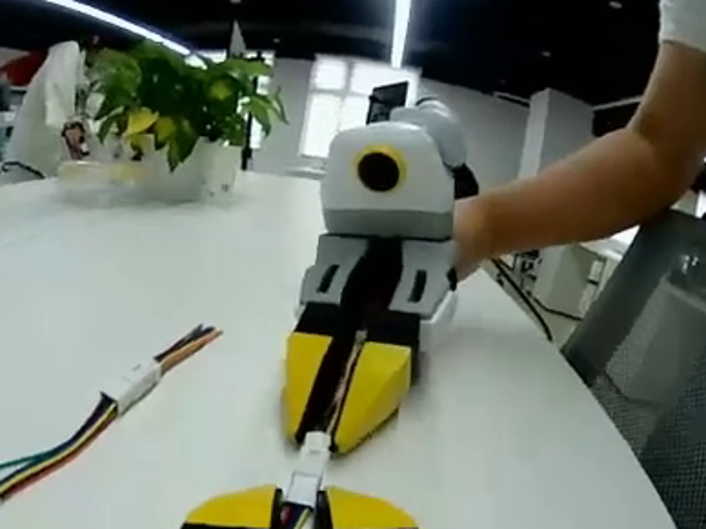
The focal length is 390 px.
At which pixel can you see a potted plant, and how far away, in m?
[177,106], 0.562 m

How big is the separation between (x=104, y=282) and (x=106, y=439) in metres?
0.18

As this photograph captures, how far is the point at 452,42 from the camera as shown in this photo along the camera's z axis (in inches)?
169.28

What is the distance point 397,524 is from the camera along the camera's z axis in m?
0.07

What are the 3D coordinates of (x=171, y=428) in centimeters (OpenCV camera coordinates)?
(-7.4, 6.7, 13.5)

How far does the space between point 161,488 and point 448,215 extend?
19.4cm

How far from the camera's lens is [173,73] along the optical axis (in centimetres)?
55.3

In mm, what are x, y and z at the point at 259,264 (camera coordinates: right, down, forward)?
(-92, -1, 373)

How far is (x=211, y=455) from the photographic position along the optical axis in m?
0.13

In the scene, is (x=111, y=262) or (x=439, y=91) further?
(x=439, y=91)

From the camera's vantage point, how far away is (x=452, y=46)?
4425 mm

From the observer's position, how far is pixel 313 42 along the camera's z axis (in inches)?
199.48

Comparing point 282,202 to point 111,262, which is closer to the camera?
point 111,262

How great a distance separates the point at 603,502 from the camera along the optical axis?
0.13m

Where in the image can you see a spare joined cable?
(115, 406)

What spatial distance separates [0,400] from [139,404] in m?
0.07

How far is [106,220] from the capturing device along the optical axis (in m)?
0.45

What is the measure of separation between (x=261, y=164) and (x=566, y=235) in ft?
18.90

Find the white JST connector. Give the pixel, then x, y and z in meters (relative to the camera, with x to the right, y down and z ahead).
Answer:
(306,468), at (-0.016, 0.074, 0.124)

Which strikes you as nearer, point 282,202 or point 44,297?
point 44,297
